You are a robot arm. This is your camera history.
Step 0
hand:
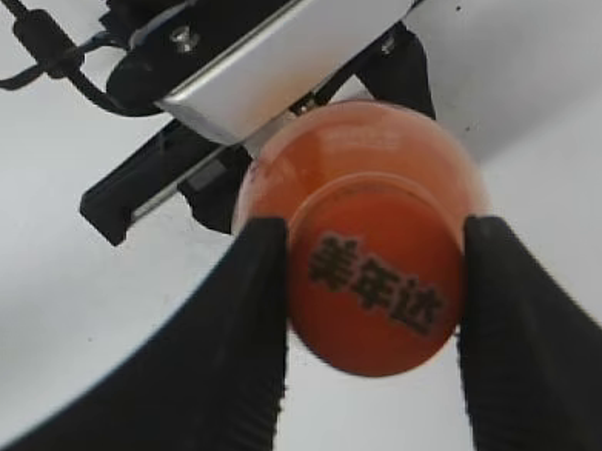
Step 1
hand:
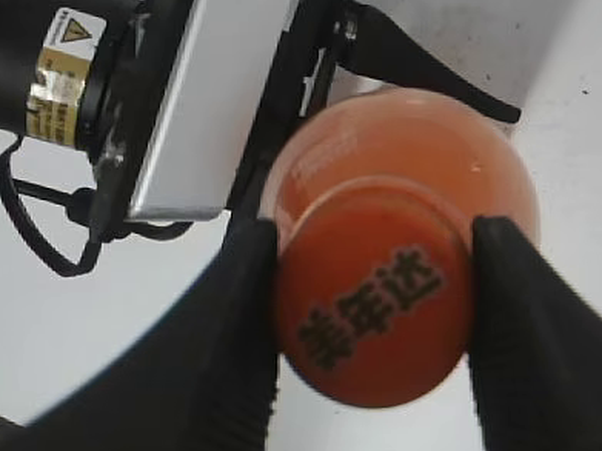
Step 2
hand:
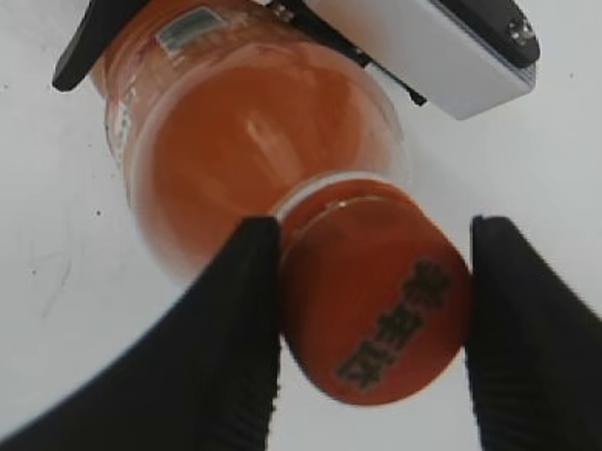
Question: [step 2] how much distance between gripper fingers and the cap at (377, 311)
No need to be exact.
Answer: Estimated at 15 millimetres.

